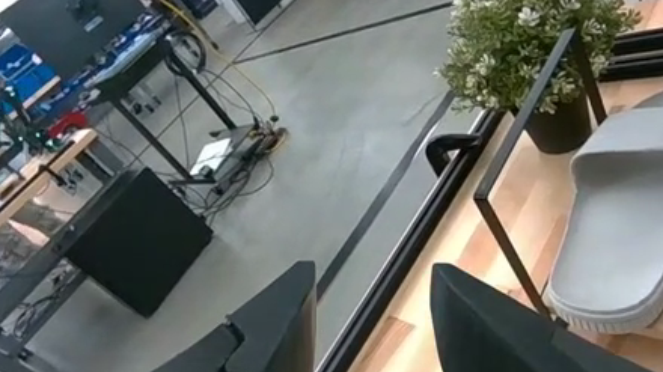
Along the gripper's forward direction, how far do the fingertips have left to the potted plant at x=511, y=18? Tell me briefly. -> The approach-axis offset between the TCP and the potted plant at x=511, y=18 is 406 millimetres.
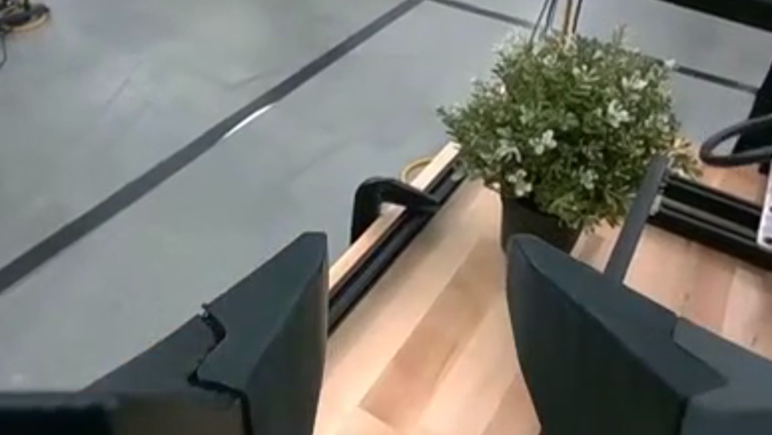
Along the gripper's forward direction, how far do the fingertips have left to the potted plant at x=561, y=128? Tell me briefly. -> The approach-axis offset between the TCP and the potted plant at x=561, y=128 is 352 millimetres.
